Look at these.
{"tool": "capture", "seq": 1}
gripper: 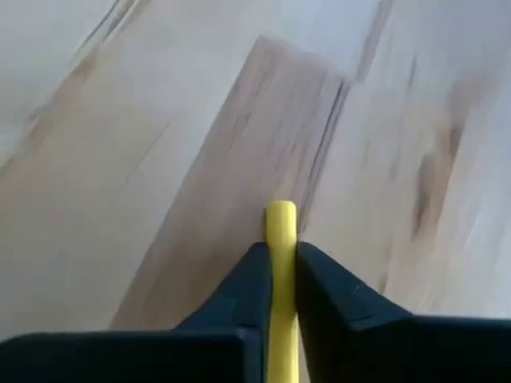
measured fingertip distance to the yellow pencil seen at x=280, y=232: 1.1 cm
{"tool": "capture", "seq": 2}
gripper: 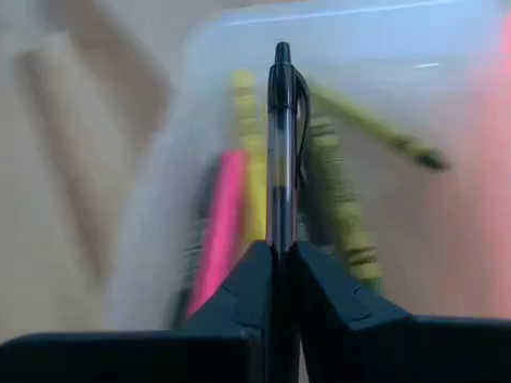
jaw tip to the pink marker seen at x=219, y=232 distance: 5.2 cm
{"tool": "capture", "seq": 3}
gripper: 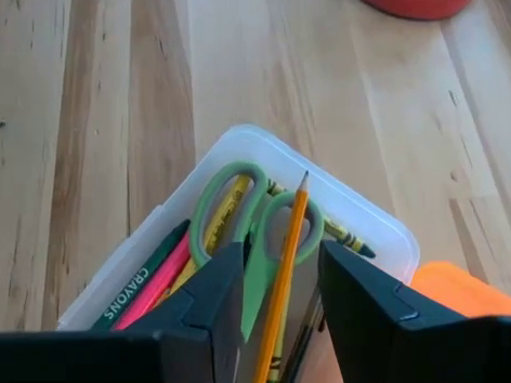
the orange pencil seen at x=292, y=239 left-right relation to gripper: right
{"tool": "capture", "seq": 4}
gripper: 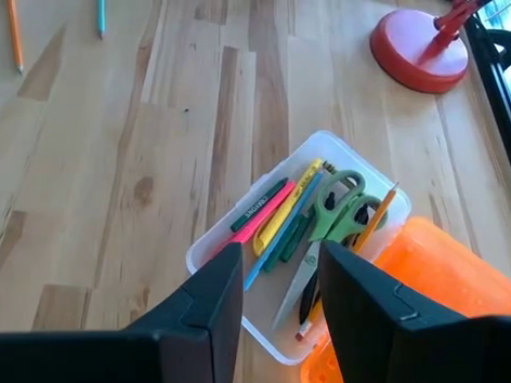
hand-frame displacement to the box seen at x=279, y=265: right by 2.2 cm, down by 12.8 cm, forward by 20.1 cm
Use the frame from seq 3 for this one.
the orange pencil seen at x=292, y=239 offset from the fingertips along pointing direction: 8.2 cm
